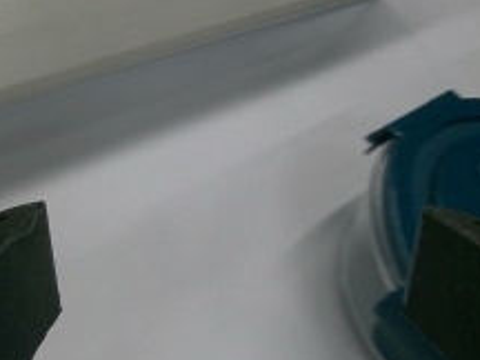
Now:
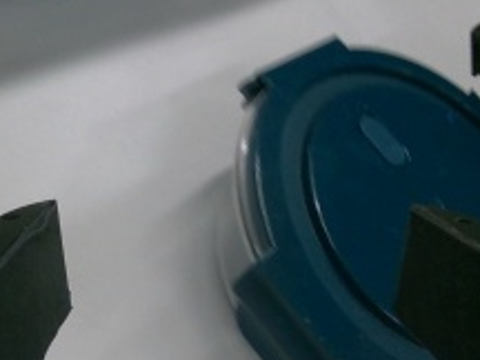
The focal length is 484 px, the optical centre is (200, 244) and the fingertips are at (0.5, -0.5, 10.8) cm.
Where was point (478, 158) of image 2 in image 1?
out of view
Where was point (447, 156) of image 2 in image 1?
out of view
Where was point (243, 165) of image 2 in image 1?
[378, 204]
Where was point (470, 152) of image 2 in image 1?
out of view
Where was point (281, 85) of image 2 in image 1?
[408, 135]
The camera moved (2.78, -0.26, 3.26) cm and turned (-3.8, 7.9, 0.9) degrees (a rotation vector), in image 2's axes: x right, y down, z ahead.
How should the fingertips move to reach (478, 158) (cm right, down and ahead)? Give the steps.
In image 1: out of view, so can't triangulate
Depth ≈ 19.6 cm
Right of the camera = (x - centre x) · depth / focal length = (478 - 200) · 19.6 / 484 = 11.3 cm
Down from the camera = (y - centre y) · depth / focal length = (158 - 244) · 19.6 / 484 = -3.5 cm
Offset = (right, down, depth) - fingertips = (11.3, -3.5, 19.6) - (0.5, -0.5, 10.8) = (10.8, -3.0, 8.8) cm
Between the fingers? no
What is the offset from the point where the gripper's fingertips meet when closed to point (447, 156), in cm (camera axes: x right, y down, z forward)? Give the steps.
In image 1: out of view, so can't triangulate
Depth ≈ 18.8 cm
Right of the camera = (x - centre x) · depth / focal length = (447 - 200) · 18.8 / 484 = 9.6 cm
Down from the camera = (y - centre y) · depth / focal length = (156 - 244) · 18.8 / 484 = -3.4 cm
Offset = (right, down, depth) - fingertips = (9.6, -3.4, 18.8) - (0.5, -0.5, 10.8) = (9.1, -2.9, 8.0) cm
Between the fingers? no
